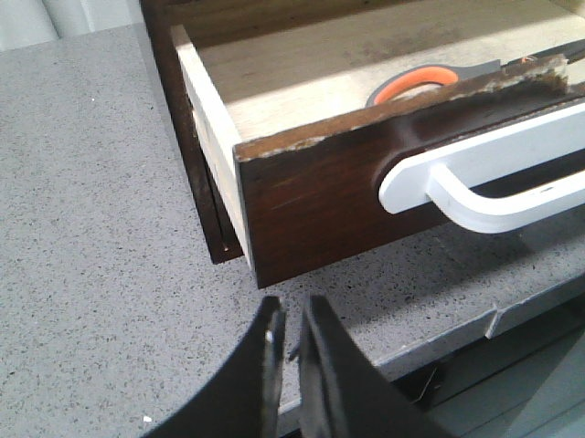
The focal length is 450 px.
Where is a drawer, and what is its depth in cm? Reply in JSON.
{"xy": [281, 75], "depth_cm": 32.8}
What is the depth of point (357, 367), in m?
0.080
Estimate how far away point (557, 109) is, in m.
0.198
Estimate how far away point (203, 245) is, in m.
0.370
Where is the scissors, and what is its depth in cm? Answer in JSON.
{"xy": [431, 73], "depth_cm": 30.8}
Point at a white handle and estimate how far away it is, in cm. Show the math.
Pixel: (423, 178)
Endpoints: (477, 136), (506, 230)
Size in the image = sqrt((506 - 477)^2 + (230 - 136)^2) = 98 px
Real size ≈ 4.1 cm
Distance = focal length * real size / size in the image = 450 * 4.1 / 98 = 18.8 cm
